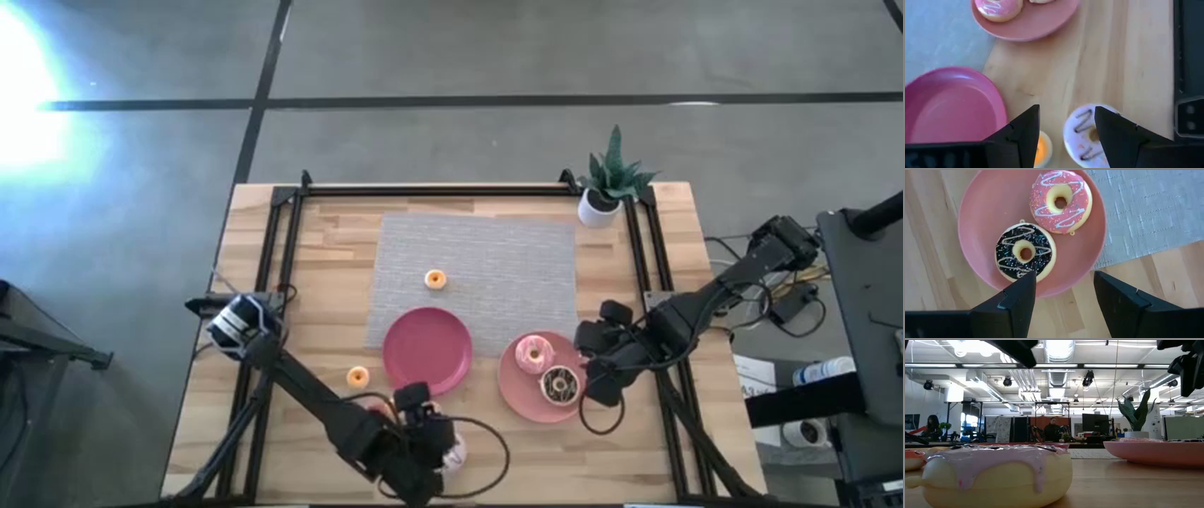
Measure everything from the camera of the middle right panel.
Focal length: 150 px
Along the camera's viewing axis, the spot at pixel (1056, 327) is 23.3 centimeters out.
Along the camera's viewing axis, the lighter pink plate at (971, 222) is 21.2 centimeters out.
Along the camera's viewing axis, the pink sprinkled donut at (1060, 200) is 20.9 centimeters out.
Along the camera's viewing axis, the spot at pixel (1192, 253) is 23.1 centimeters out.
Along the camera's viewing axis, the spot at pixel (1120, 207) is 22.9 centimeters out.
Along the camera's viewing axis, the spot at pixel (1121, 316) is 7.4 centimeters out.
